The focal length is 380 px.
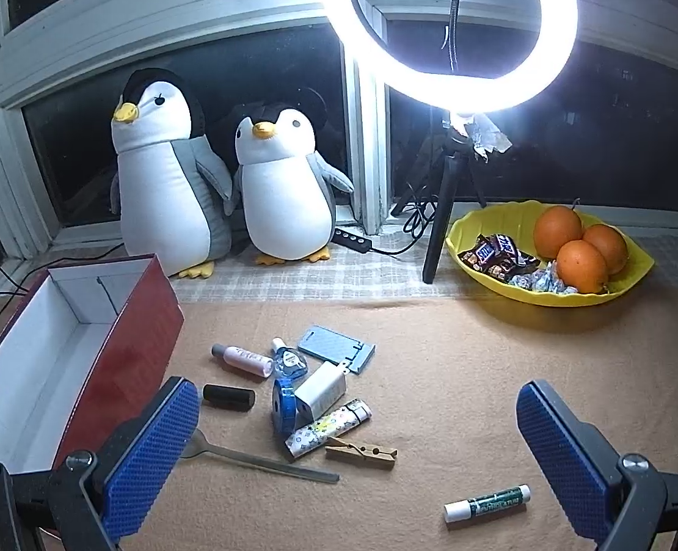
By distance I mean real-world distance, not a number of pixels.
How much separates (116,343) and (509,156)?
58.9cm

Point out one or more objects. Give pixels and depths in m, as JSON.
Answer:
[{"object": "tripod", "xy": [444, 199], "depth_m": 0.443}, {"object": "pink bottle", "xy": [242, 360], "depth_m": 0.375}, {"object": "clothespin", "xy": [361, 454], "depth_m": 0.290}, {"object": "spoon", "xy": [264, 460], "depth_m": 0.300}, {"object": "blue tape dispenser", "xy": [285, 407], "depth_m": 0.299}, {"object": "lip balm stick", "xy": [487, 503], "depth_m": 0.236}]

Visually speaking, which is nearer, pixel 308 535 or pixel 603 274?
pixel 308 535

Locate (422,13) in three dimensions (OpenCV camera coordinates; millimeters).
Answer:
(103, -333, 387)

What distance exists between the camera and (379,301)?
0.453m

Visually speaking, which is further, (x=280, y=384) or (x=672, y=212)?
(x=672, y=212)

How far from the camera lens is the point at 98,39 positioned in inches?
15.21

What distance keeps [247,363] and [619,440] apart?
0.383 m

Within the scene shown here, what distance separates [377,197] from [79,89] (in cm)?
56.3

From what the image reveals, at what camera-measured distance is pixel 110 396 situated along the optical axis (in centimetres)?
27.4

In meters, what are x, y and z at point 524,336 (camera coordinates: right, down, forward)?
(0.209, 0.069, 0.385)

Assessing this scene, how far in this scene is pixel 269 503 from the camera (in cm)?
26.8

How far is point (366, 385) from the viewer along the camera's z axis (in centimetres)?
35.9

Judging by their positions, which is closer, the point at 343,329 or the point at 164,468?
the point at 164,468

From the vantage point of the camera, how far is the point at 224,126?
1.764ft

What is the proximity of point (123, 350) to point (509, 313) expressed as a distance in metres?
0.419

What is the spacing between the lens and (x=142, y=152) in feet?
1.417

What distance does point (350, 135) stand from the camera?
1.652ft
